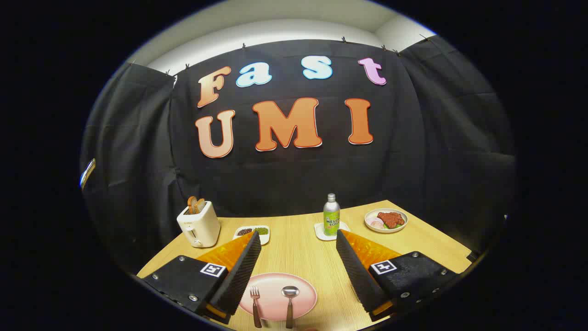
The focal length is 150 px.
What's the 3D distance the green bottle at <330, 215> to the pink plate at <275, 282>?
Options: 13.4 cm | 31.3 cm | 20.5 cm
31.3 cm
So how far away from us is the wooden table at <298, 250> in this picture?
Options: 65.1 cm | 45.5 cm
45.5 cm
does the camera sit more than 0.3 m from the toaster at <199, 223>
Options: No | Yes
Yes
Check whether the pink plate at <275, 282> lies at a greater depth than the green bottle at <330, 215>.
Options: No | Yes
No
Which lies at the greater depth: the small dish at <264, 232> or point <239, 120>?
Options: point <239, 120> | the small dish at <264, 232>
point <239, 120>
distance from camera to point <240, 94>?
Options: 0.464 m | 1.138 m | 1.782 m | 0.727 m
0.727 m
